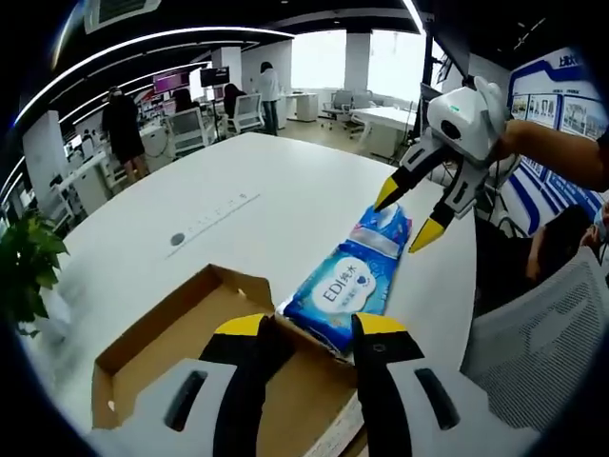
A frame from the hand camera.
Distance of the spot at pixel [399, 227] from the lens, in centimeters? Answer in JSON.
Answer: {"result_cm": 35.4}
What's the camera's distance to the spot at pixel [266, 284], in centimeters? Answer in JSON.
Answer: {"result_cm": 19.3}
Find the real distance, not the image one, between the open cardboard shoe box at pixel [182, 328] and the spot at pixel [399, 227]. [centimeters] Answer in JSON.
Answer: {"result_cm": 40.7}
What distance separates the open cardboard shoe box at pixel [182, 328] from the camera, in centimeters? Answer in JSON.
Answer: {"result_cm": 22.3}
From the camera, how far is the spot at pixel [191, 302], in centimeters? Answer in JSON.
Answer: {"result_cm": 25.7}
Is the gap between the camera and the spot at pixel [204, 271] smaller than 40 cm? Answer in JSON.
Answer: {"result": true}
